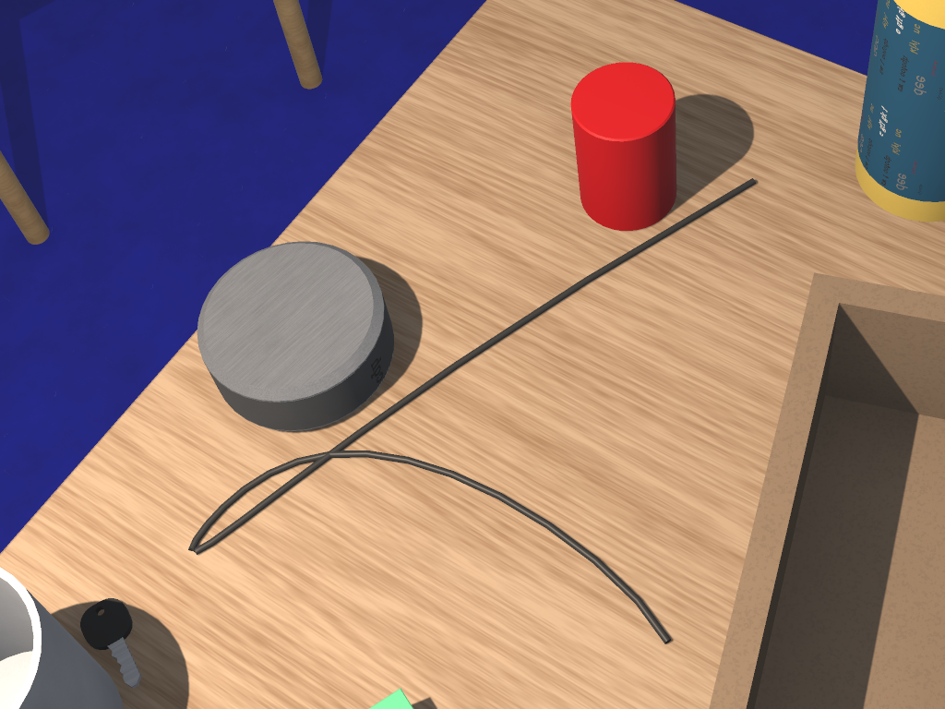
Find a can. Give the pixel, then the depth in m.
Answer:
(296, 335), 0.650 m

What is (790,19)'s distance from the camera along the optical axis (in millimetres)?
1785

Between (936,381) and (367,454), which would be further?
(367,454)

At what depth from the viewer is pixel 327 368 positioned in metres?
0.639

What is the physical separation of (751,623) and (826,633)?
0.083 metres

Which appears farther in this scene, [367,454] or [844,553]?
[367,454]

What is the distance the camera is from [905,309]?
57.2 cm

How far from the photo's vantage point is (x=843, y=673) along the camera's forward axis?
57.3cm

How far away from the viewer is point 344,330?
0.649 meters

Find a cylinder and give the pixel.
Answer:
(626,145)

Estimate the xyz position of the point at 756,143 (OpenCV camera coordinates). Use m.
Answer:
(0.138, -0.102, 0.718)

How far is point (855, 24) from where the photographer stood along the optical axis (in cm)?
176.8

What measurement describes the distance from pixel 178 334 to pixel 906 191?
111.7 cm

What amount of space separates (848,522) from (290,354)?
246 mm

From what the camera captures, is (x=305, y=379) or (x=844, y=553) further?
(x=305, y=379)

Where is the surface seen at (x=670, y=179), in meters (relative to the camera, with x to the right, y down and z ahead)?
(0.091, -0.081, 0.684)

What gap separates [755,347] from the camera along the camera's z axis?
2.160ft

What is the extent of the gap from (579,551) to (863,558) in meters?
0.115

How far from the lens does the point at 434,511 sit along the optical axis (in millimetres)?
636
